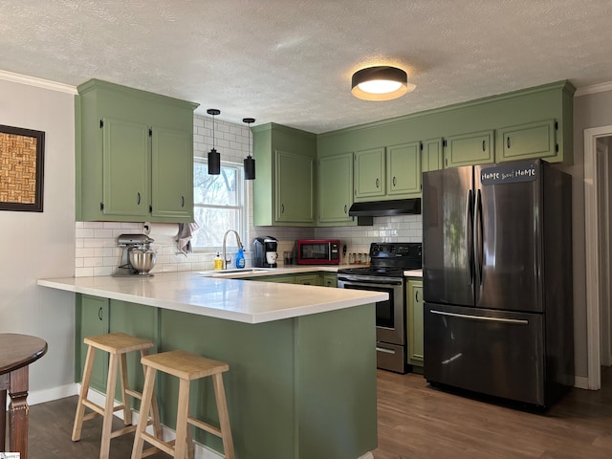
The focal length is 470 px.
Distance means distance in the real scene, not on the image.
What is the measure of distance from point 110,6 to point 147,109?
149 cm

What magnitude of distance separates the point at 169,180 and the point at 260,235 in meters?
1.43

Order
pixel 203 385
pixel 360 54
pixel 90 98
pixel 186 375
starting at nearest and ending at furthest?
pixel 186 375
pixel 203 385
pixel 360 54
pixel 90 98

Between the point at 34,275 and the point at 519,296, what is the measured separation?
348 centimetres

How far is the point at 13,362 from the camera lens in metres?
1.58

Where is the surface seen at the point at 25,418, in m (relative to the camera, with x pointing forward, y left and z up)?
(1.68, 1.00, -0.68)

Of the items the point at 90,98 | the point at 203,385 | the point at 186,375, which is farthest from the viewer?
the point at 90,98

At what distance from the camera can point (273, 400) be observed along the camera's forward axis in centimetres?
213

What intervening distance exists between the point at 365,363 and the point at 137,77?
2592 mm

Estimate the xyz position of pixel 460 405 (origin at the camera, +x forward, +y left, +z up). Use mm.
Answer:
(3355, -1100, -1257)

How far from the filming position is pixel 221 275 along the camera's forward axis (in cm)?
396

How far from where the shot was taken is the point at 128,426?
8.95 feet

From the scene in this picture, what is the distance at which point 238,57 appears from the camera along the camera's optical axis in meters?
3.08

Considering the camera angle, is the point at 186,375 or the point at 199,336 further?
the point at 199,336

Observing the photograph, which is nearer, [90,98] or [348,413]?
[348,413]

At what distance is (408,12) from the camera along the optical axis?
8.11ft

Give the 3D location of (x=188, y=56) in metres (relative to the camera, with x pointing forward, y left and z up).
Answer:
(3.05, 0.76, 1.12)

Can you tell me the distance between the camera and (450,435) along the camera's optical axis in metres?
2.84

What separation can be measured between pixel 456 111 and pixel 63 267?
3516 mm

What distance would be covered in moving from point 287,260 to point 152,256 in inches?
73.7

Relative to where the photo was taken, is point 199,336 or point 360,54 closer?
point 199,336

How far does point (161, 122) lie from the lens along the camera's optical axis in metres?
3.92

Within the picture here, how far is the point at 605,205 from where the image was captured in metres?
4.39
